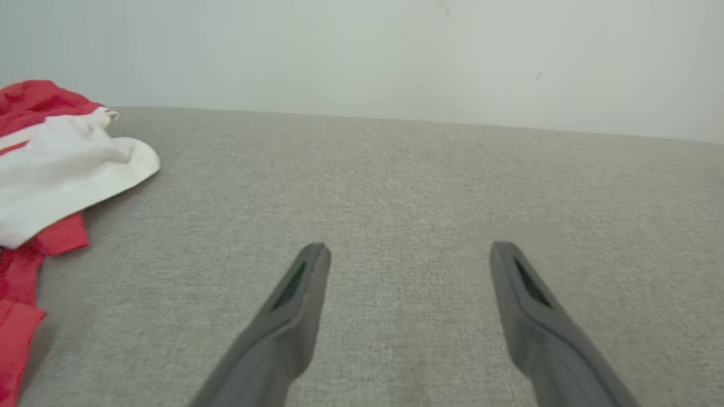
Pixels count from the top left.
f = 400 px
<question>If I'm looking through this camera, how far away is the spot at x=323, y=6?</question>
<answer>approximately 51.6 cm</answer>
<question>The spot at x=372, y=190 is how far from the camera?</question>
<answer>approximately 26.6 cm</answer>
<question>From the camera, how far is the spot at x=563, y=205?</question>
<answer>approximately 25.9 cm</answer>
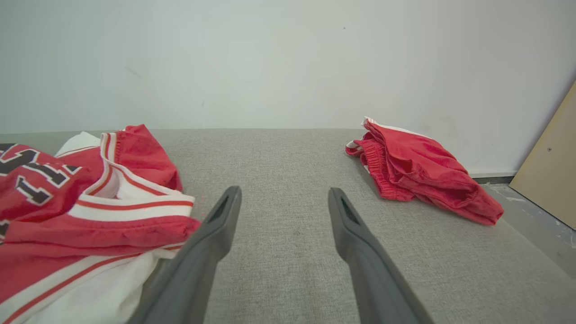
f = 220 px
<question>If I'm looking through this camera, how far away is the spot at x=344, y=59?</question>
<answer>approximately 60.2 cm</answer>
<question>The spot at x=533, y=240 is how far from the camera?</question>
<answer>approximately 24.5 cm</answer>
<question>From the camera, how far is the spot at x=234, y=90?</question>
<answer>approximately 61.0 cm</answer>
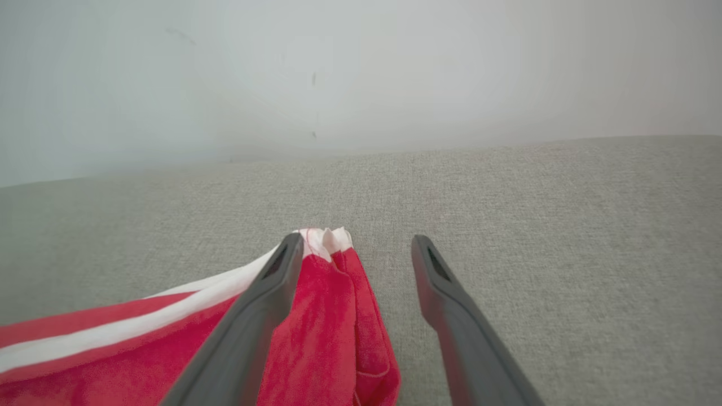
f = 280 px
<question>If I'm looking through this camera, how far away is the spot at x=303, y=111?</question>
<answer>approximately 43.6 cm</answer>
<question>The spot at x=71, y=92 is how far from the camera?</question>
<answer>approximately 45.1 cm</answer>
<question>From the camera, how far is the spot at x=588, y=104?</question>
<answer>approximately 37.2 cm</answer>
